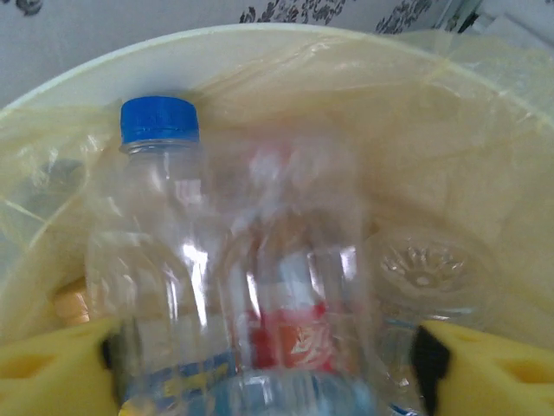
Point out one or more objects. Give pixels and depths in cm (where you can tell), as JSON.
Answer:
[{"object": "red label", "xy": [294, 338]}, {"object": "thin yellow bag", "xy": [450, 173], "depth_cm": 14.7}]

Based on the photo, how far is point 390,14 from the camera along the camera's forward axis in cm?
36.5

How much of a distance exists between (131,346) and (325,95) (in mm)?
113

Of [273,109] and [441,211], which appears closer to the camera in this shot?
[273,109]

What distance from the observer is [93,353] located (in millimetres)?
74

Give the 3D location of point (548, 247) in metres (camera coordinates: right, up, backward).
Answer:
(0.103, -0.014, -0.125)

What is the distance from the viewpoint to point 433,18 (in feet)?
1.60

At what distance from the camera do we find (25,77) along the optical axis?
5.29 inches

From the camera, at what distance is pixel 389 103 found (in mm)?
133

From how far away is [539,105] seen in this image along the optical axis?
0.10 m

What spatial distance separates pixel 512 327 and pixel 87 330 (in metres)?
0.17

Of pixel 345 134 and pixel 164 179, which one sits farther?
pixel 345 134

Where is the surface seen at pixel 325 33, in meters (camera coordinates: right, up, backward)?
(0.018, 0.061, -0.116)

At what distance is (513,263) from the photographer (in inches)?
5.63

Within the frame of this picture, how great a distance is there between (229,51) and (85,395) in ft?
0.37

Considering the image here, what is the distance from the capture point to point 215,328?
8.9cm

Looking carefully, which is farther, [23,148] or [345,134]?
[345,134]

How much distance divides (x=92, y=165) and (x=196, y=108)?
0.169 ft
